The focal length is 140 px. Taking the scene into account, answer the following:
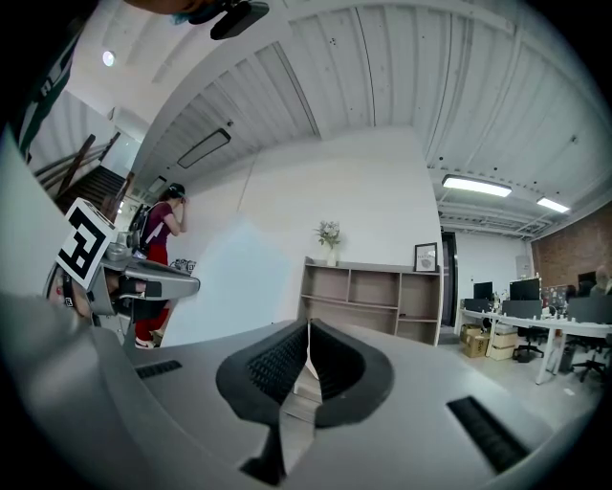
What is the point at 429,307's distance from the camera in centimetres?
75.4

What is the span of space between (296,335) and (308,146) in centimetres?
196.7

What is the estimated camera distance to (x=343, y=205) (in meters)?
1.204

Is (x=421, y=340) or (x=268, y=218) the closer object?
(x=421, y=340)

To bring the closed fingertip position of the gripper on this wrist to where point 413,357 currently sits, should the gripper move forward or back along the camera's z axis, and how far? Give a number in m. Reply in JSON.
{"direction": "back", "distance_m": 0.058}

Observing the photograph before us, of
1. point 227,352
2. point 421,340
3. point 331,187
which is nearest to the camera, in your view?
point 227,352

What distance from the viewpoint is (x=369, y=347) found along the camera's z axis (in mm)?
62

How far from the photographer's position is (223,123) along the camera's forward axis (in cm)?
148.8

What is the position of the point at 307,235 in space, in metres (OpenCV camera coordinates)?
(-0.015, -0.088, 1.242)

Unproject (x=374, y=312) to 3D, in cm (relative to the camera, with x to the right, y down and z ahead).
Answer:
(44.6, 45.5, 89.5)

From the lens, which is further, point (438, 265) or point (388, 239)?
point (388, 239)

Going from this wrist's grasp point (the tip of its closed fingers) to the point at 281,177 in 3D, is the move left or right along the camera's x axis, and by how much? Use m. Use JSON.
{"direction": "left", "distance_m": 0.312}

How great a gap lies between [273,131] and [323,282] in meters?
2.039

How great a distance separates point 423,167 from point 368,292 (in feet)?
4.089

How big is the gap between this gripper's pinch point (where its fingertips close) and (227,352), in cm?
6.1

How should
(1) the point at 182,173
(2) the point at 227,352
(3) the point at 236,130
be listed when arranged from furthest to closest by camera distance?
1. (1) the point at 182,173
2. (3) the point at 236,130
3. (2) the point at 227,352

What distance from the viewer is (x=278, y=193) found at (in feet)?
4.934

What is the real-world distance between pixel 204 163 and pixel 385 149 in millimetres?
3117

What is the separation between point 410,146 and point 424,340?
5.668 feet

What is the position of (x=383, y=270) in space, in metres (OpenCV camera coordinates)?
(0.465, 0.151, 0.839)

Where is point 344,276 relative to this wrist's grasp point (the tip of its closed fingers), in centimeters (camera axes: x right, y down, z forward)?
(26.8, 16.8, 93.3)

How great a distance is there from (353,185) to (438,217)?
30.19 inches

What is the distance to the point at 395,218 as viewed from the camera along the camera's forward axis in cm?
102.3

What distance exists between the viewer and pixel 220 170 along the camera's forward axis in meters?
2.224

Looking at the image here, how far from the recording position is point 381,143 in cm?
125.8

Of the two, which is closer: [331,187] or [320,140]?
[331,187]

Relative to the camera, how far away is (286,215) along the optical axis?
1.383 metres
